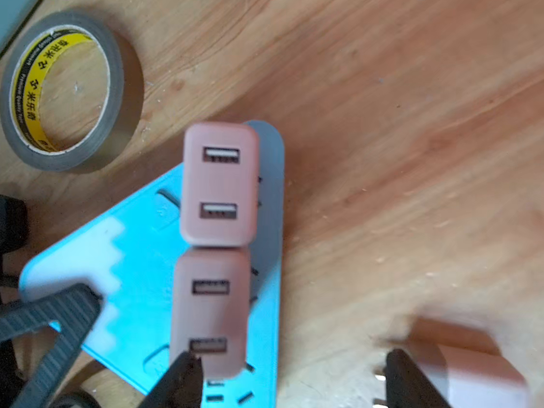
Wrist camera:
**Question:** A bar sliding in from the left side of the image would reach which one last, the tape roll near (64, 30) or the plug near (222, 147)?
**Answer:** the plug

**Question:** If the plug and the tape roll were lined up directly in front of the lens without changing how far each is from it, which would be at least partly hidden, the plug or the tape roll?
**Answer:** the tape roll

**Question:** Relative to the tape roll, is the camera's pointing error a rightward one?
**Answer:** yes

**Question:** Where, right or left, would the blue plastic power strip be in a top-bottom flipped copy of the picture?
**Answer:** left

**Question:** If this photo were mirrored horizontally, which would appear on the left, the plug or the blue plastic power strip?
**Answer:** the plug

